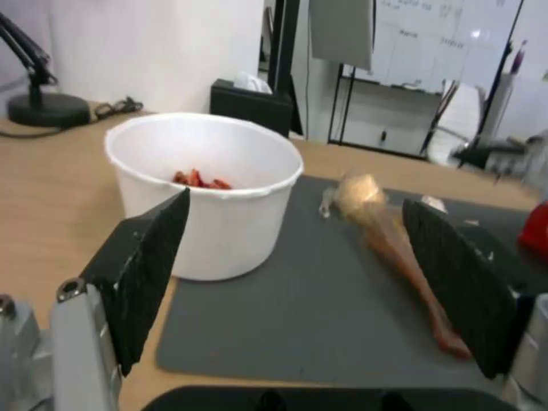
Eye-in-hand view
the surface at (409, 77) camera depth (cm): 281.2
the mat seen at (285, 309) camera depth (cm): 29.2
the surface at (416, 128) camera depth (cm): 319.8
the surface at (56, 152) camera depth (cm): 48.5
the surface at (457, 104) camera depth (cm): 240.7
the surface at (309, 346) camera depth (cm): 26.3
